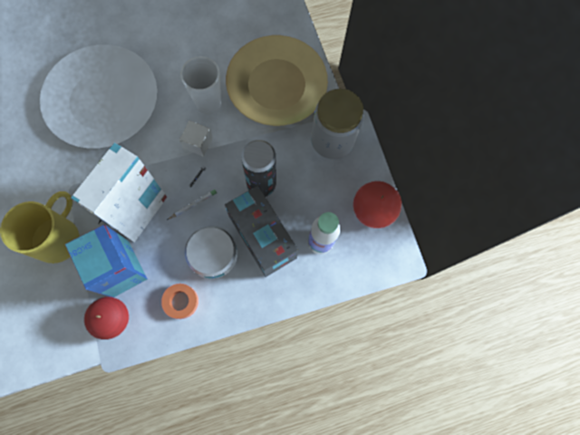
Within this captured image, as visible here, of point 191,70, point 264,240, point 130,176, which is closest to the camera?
point 130,176

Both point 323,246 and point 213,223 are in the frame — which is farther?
point 213,223

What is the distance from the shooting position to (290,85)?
0.899 meters

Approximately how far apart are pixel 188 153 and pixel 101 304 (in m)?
0.303

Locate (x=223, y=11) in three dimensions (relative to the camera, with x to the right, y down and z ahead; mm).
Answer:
(-132, -410, 943)

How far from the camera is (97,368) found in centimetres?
141.2

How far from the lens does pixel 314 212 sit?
83.8cm

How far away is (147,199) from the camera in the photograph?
768mm

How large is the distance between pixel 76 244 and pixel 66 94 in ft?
1.126

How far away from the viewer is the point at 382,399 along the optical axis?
4.621 ft

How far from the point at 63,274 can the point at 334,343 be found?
0.878 metres

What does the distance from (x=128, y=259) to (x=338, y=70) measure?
120.6 cm

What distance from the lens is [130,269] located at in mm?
713

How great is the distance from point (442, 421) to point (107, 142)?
1201 mm

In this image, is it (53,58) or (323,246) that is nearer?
(323,246)

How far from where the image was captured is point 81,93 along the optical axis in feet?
2.900

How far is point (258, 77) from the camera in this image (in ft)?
2.959

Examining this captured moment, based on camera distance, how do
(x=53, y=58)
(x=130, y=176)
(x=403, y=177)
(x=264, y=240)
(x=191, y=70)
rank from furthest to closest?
(x=403, y=177) → (x=53, y=58) → (x=191, y=70) → (x=264, y=240) → (x=130, y=176)

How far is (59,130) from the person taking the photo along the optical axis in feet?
2.783

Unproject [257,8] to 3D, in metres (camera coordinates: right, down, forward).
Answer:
(-0.064, -0.417, 0.947)

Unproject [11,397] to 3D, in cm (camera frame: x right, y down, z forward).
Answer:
(-81.3, 52.5, 138.5)

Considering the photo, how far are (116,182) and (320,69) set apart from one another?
447mm
